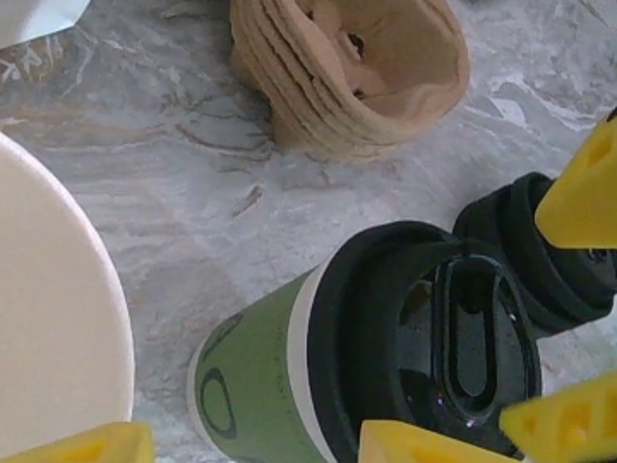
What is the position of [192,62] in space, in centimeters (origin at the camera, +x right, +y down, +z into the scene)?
(-5.8, -8.5, 33.2)

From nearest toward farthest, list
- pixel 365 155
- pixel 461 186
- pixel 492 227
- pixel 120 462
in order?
1. pixel 120 462
2. pixel 365 155
3. pixel 492 227
4. pixel 461 186

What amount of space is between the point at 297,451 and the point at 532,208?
22.3 cm

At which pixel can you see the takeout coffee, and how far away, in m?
(256, 393), 0.216 m

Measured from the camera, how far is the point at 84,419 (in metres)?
0.114

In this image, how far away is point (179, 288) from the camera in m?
0.294

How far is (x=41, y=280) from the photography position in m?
0.124

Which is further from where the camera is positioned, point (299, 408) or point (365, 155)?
point (365, 155)

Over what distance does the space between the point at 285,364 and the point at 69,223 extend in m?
0.101

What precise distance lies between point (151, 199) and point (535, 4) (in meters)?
0.388

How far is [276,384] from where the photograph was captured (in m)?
0.202

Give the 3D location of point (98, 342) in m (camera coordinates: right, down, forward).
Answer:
(-0.035, 0.019, 0.111)

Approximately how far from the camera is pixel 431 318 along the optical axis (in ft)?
0.645

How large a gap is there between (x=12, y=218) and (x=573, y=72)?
20.30 inches

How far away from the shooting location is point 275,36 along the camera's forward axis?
28.1 centimetres

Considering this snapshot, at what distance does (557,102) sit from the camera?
0.519m

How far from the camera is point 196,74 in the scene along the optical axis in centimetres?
33.1

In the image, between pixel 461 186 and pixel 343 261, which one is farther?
pixel 461 186
